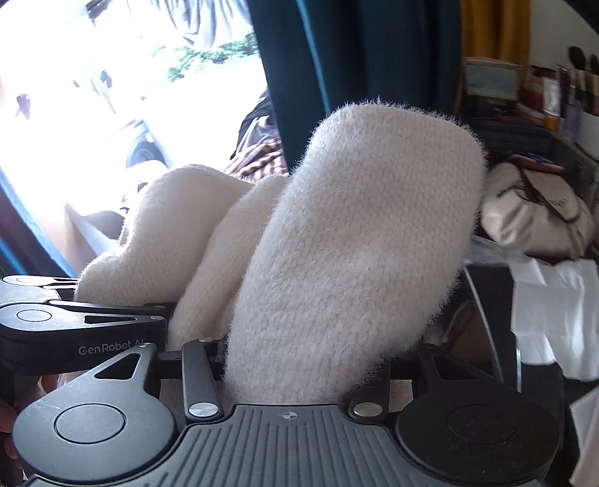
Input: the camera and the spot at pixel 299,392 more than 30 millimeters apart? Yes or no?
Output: Yes
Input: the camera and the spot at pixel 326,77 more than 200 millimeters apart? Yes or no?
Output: Yes
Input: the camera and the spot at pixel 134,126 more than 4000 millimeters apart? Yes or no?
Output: No
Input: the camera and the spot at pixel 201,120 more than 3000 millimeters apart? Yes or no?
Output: No
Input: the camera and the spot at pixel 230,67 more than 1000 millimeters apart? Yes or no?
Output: Yes
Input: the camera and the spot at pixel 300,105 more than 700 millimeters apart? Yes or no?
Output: No
